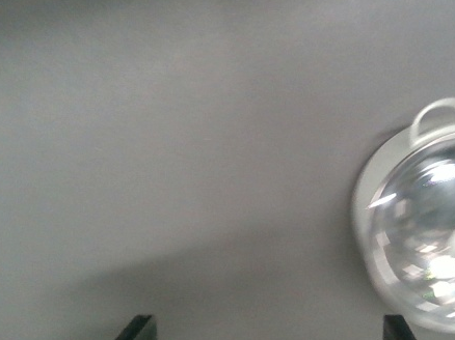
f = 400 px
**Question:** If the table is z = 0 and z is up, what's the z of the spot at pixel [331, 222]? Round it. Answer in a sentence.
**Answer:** Its height is 0 cm.

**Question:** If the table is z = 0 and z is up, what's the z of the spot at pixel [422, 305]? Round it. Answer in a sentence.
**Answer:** It's 13 cm up.

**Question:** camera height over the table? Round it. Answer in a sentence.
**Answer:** The camera is at 57 cm.

